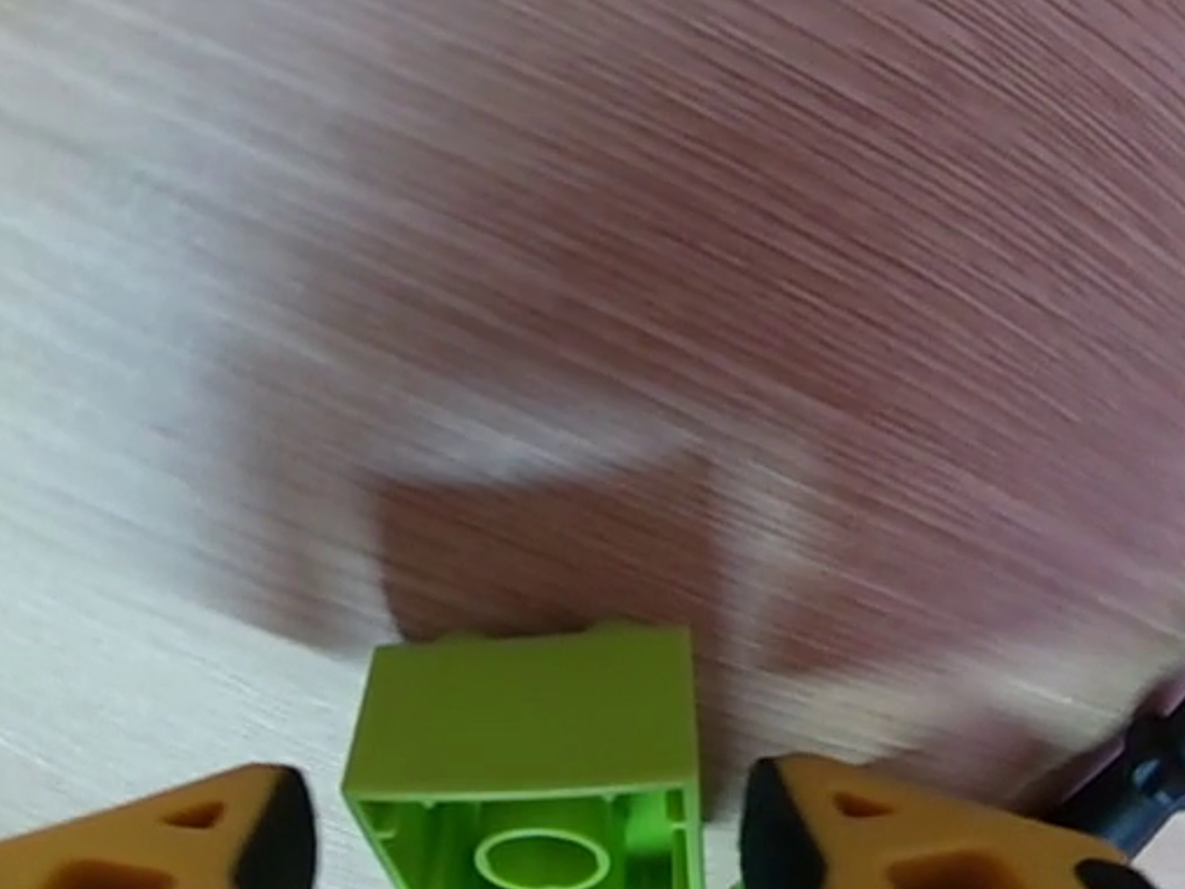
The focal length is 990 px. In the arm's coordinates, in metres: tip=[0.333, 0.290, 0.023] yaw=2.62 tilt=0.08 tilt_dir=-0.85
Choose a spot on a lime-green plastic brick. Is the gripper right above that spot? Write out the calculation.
Lime-green plastic brick: pixel (520, 708)
Spot straight below the gripper: (539, 810)
Error right in the image ≈ -0.002 m
Error up in the image ≈ 0.015 m
Image right, in the arm's axes = (cos(yaw), sin(yaw)) = (cos(2.62), sin(2.62)) = (-0.867, 0.498)
Image up, in the arm's axes = (-sin(yaw), cos(yaw)) = (-0.498, -0.867)
Move = error right × image right + error up × image up = -0.002 × (-0.867, 0.498) + 0.015 × (-0.498, -0.867) = (-0.006, -0.014) m
Target = tip + move = (0.333, 0.290) + (-0.006, -0.014) = (0.327, 0.276) m
Length of the move = √((-0.006)² + (-0.014)²) = 0.015 m
Lined up (within 0.02 m)? 0.015 < 0.02, so yes
